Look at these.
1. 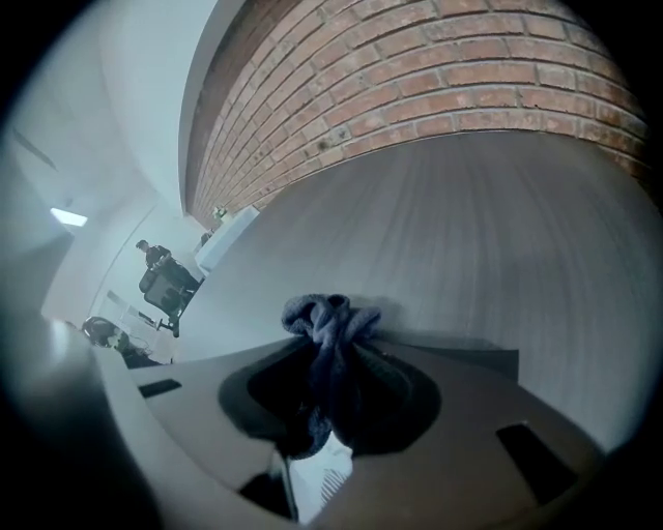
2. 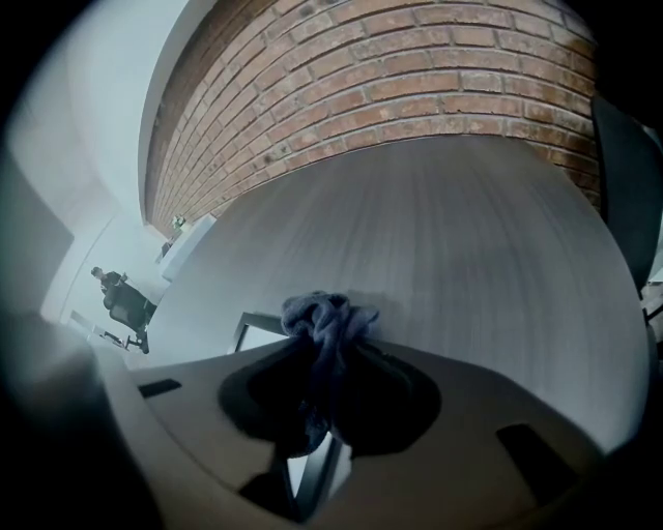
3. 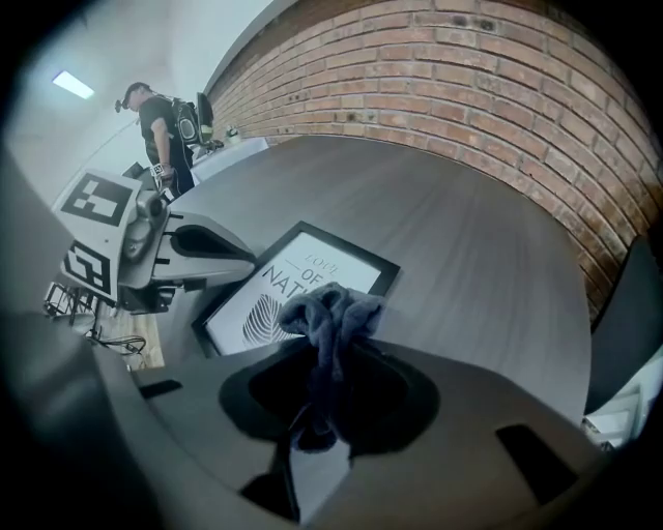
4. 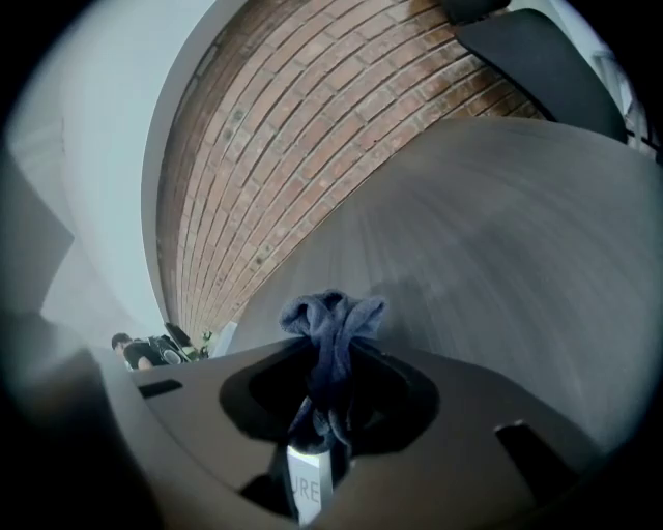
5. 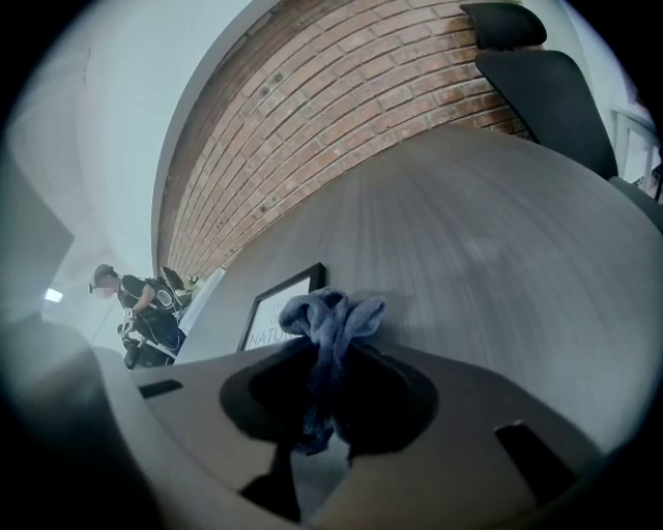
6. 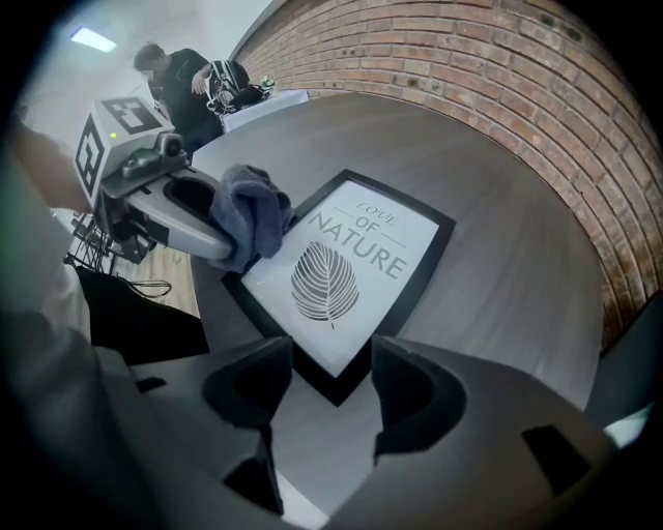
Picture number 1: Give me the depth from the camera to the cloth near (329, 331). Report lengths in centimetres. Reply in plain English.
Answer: It's about 9.5 centimeters away.
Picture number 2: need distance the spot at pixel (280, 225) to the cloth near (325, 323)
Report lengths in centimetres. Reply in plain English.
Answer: Close to 27.3 centimeters.
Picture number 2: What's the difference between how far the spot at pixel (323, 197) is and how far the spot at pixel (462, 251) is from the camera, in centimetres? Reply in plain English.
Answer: 18.3 centimeters.
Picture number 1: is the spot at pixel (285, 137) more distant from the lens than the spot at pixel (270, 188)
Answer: No.
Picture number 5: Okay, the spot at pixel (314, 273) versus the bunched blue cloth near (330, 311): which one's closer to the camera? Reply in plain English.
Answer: The bunched blue cloth near (330, 311) is closest.
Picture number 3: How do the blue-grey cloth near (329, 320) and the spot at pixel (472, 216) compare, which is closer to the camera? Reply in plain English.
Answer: The blue-grey cloth near (329, 320), it seems.
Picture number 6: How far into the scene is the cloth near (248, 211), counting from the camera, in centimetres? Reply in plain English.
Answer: Estimated at 10.4 centimeters.
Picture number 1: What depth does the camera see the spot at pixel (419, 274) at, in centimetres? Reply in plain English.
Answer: The spot at pixel (419, 274) sits about 13.9 centimeters away.
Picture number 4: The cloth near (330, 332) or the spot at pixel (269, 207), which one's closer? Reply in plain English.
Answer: Looks like the cloth near (330, 332).
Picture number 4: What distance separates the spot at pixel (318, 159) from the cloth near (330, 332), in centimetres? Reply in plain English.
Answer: approx 48.6 centimeters
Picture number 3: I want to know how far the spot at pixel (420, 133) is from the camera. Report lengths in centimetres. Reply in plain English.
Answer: The spot at pixel (420, 133) sits about 38.9 centimeters away.
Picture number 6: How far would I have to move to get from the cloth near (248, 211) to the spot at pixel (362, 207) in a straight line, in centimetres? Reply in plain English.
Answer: About 12.3 centimeters.
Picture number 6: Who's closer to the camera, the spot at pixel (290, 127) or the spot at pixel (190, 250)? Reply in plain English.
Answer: The spot at pixel (190, 250) is closer to the camera.
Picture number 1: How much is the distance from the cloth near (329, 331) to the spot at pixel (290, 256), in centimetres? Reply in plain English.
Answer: Approximately 20.7 centimeters.
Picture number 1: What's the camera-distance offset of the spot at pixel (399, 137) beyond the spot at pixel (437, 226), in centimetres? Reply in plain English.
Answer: That's about 20.8 centimeters.
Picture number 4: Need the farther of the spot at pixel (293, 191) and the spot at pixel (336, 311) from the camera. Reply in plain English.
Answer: The spot at pixel (293, 191), I'd say.
